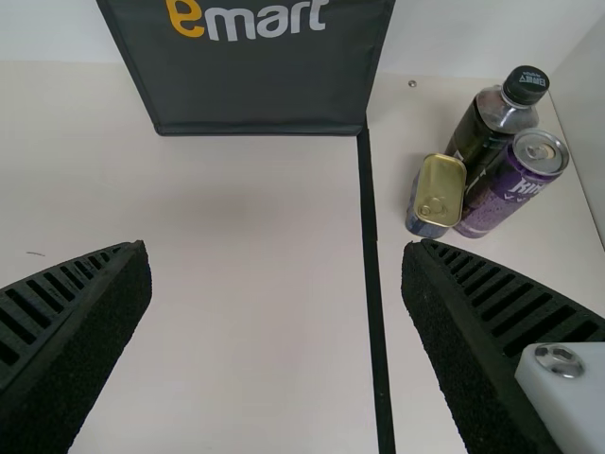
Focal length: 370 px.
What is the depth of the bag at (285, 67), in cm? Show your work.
Physical size ≈ 28.1 cm
Edges: (128, 67), (375, 67)
Size in pixels = 375 − 128 = 247 px
Distance = focal length × physical size ÷ size in pixels = 370 × 28.1 ÷ 247 = 42.1 cm
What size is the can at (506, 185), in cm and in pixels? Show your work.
Physical size ≈ 15.3 cm
Edges: (460, 232), (555, 137)
Size in pixels = √((555 − 460)² + (232 − 137)²) = 134 px
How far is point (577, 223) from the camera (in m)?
0.498
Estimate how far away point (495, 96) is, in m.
0.406
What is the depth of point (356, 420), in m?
0.384
